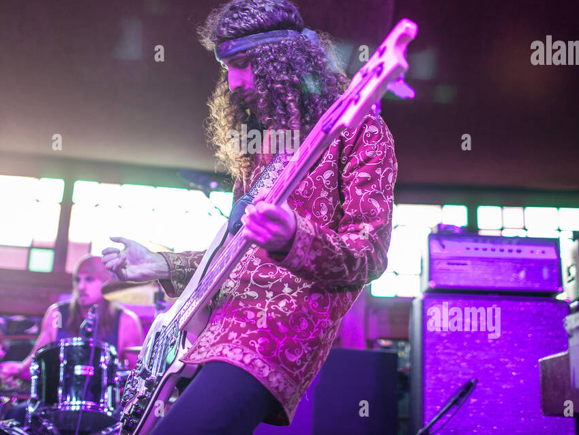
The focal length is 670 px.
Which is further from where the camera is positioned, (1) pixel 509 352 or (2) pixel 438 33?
(2) pixel 438 33

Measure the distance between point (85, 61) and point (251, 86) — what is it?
580 centimetres

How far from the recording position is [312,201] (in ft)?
4.96

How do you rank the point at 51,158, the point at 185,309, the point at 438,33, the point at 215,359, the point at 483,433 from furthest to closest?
the point at 51,158 → the point at 438,33 → the point at 483,433 → the point at 185,309 → the point at 215,359

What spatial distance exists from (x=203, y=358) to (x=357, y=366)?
2.87m

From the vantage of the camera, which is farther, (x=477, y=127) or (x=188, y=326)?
(x=477, y=127)

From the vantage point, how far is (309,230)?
1241mm

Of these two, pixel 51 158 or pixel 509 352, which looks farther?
pixel 51 158

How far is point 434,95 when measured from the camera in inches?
295

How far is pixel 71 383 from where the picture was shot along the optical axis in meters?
4.26

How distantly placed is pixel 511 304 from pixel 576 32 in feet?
13.6

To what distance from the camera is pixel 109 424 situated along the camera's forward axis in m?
4.39

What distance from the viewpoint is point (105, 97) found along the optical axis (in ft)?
24.5

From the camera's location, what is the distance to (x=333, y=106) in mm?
1350

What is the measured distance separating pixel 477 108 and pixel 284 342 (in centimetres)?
675

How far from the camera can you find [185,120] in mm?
7841

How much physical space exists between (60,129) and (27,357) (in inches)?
122

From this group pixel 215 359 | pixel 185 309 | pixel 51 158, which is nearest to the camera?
pixel 215 359

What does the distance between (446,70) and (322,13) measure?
1.58 m

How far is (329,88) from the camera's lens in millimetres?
1766

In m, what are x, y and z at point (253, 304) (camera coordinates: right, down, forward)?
(-0.08, 0.18, 1.40)

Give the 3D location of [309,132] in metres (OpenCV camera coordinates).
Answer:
(0.05, -0.22, 1.70)

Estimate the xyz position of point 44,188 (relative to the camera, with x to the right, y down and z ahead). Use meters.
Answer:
(-3.20, -0.37, 8.65)
